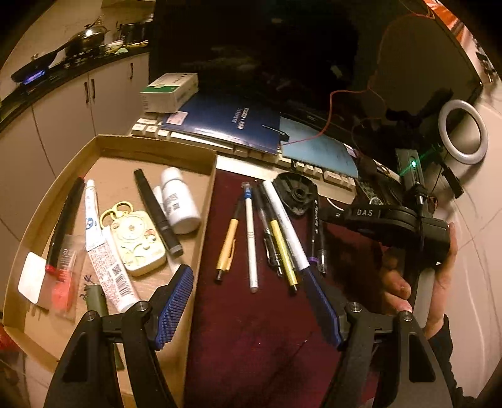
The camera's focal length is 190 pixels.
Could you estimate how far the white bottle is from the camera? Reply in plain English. Roughly 19.0 cm.
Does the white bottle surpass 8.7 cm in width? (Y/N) N
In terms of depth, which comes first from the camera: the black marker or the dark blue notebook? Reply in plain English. It's the black marker.
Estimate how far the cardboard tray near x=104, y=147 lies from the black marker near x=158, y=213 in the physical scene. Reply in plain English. ~17.4 cm
